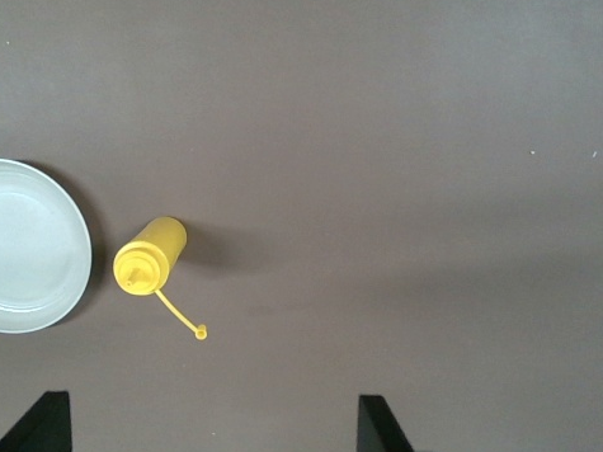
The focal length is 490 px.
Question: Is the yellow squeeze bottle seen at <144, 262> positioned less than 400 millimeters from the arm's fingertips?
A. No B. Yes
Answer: B.

